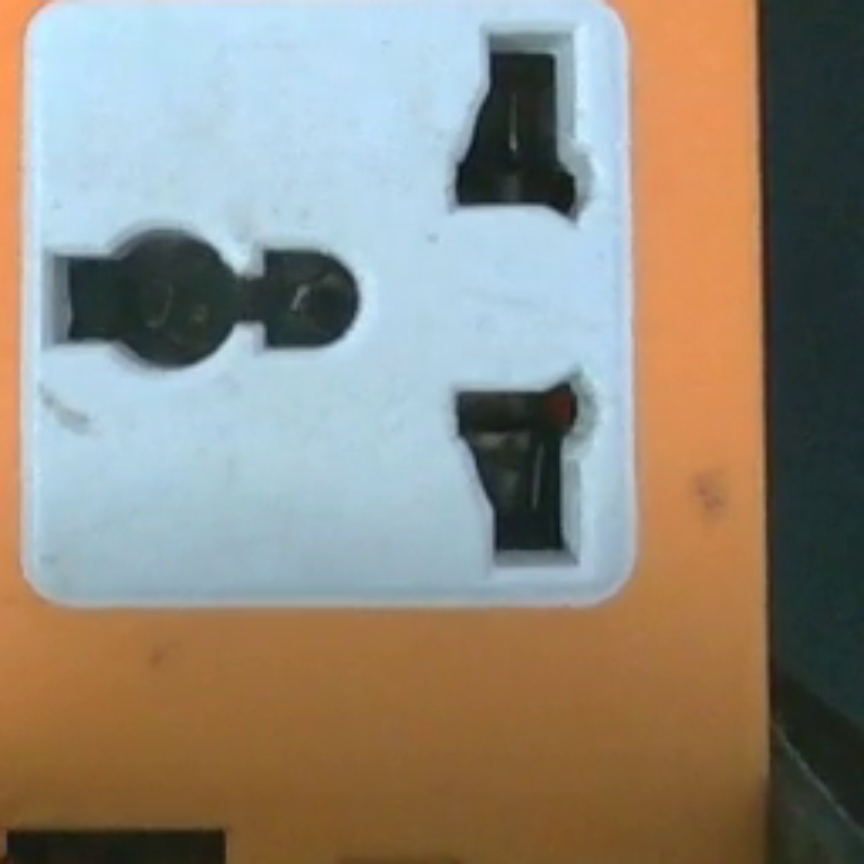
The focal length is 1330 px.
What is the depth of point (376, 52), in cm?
7.5
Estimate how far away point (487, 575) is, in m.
0.07
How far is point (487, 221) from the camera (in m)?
0.07
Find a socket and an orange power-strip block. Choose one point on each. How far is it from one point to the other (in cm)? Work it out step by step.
Socket: pixel (325, 224), depth: about 7.4 cm
Orange power-strip block: pixel (251, 828), depth: about 7.2 cm
Difference in the image plane: about 3.3 cm
Depth difference = 7.4 - 7.2 = 0.2 cm
Distance = sqrt(difference in the image plane^2 + depth difference^2) = sqrt(3.3^2 + 0.2^2) = 3.3 cm
